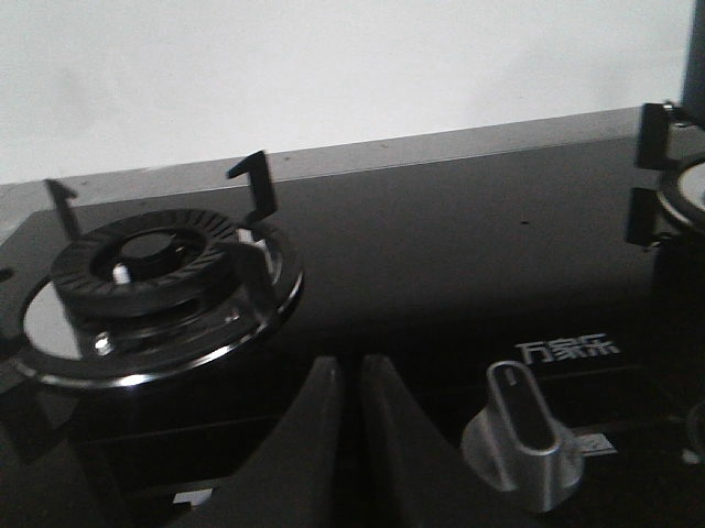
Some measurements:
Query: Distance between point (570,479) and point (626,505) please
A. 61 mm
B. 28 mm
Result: B.
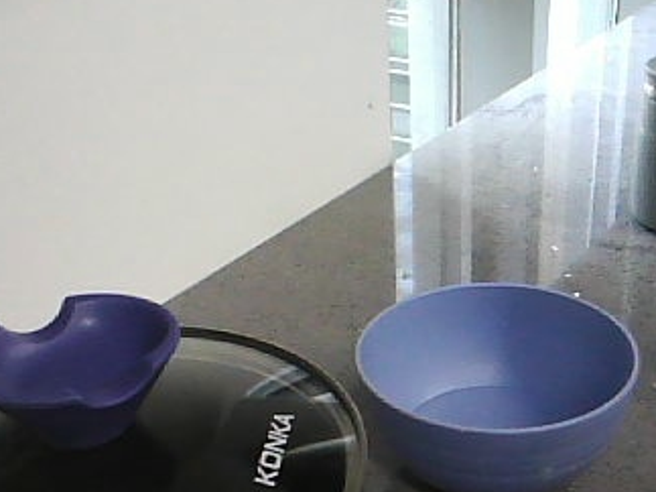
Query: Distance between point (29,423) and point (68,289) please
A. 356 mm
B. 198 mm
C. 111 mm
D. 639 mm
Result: A.
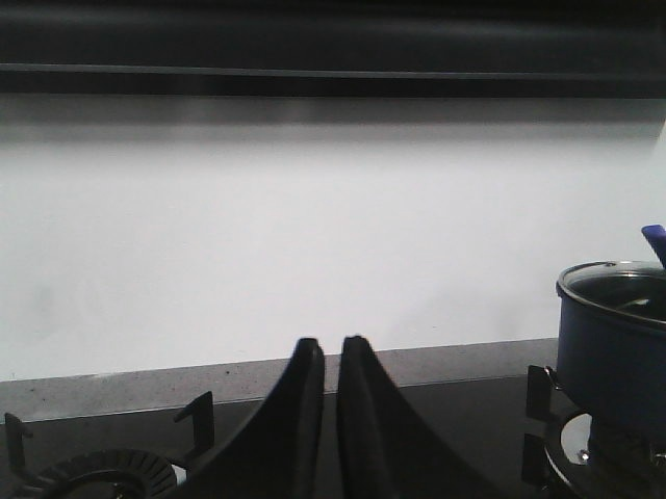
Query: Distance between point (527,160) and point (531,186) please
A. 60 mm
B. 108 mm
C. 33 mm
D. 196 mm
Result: C.
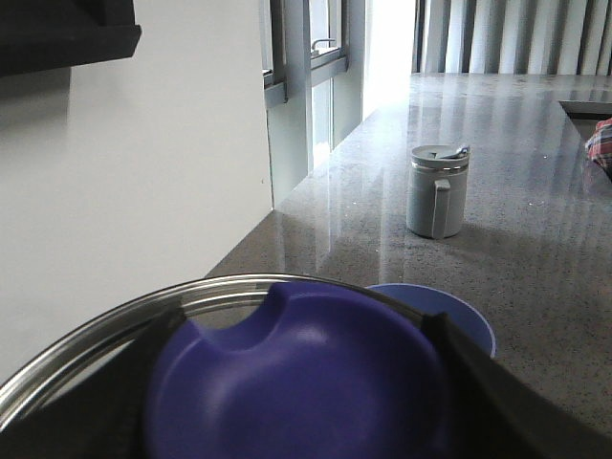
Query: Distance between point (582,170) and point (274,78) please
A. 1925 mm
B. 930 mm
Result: B.
